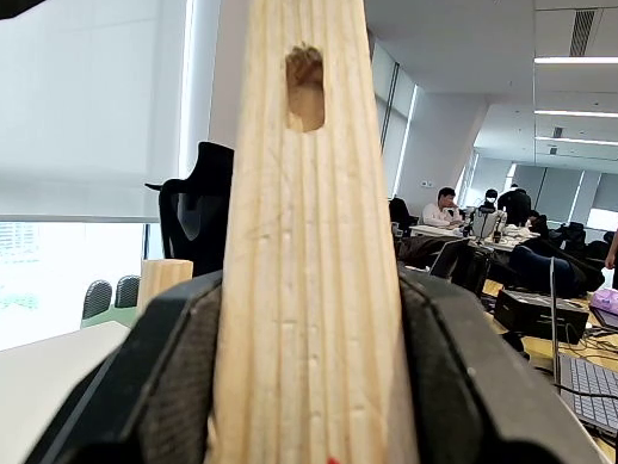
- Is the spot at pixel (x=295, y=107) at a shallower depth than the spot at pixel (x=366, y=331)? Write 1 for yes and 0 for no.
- 0
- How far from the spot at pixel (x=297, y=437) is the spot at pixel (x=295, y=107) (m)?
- 0.079 meters
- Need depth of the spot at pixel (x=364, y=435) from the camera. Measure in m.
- 0.064 meters
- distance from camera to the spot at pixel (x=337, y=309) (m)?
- 0.074 meters
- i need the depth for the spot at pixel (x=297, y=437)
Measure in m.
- 0.064 meters
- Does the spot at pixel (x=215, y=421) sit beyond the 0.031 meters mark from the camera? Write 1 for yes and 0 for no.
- 1
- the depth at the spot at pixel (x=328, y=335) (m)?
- 0.071 meters
